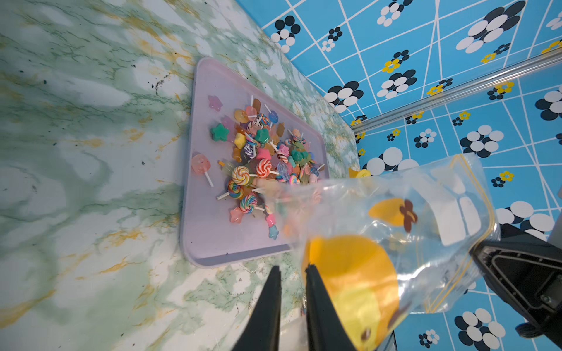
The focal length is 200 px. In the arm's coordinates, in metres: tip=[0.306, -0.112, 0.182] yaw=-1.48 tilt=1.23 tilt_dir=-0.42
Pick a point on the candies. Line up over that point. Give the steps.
Candies: at (261, 155)
Spot straight below the gripper: (142, 277)
Error right in the picture ≈ 0.095 m
Error up in the picture ≈ 0.153 m
Picture right, in the arm's axes = (cos(yaw), sin(yaw)) = (cos(-1.48), sin(-1.48)) = (0.091, -0.996)
Picture up, in the arm's axes = (-sin(yaw), cos(yaw)) = (0.996, 0.091)
Move = error right · picture right + error up · picture up = 0.095 · (0.091, -0.996) + 0.153 · (0.996, 0.091) = (0.161, -0.081) m
New position = tip + move = (0.306, -0.112) + (0.161, -0.081) = (0.467, -0.193) m
Distance to move = √(0.161² + (-0.081)²) = 0.180 m
Already lined up (within 0.02 m)? 0.180 ≥ 0.02, so no
